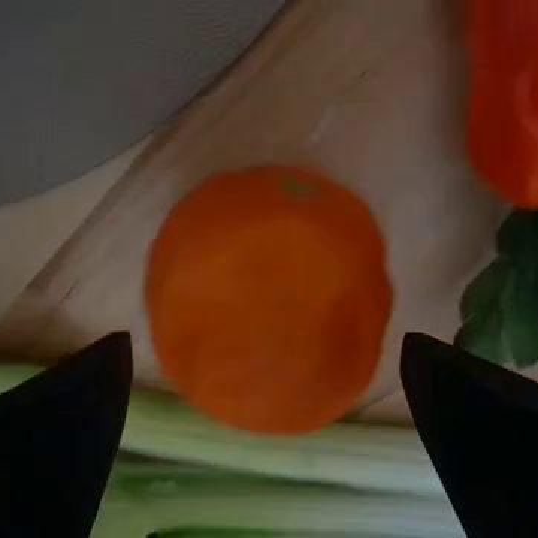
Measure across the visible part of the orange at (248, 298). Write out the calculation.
Real size ≈ 6.5 cm
Opposite edges: (145, 298), (392, 298)
Size in pixels = 392 - 145 = 247 px
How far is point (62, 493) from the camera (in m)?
0.071
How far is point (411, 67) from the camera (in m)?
0.143
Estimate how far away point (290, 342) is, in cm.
11.8
